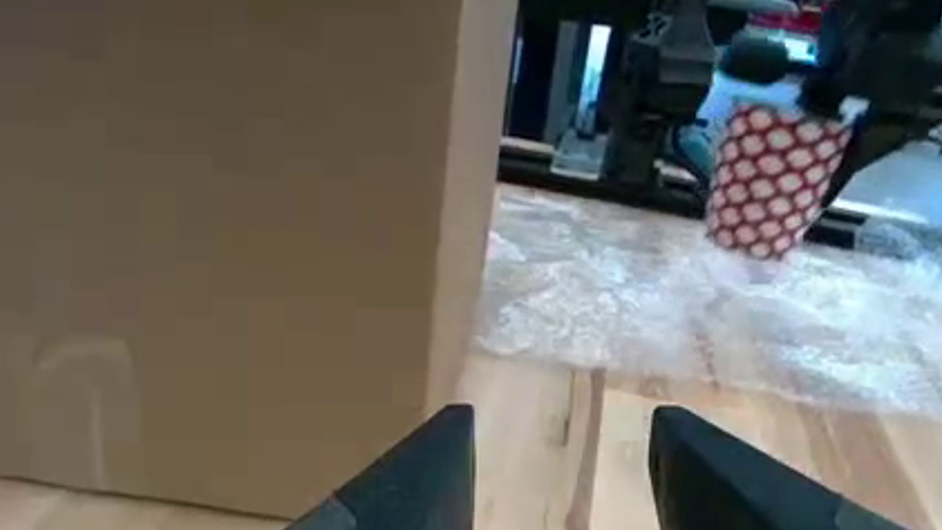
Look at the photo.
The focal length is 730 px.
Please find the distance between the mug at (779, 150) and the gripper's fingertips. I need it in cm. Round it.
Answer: 44 centimeters
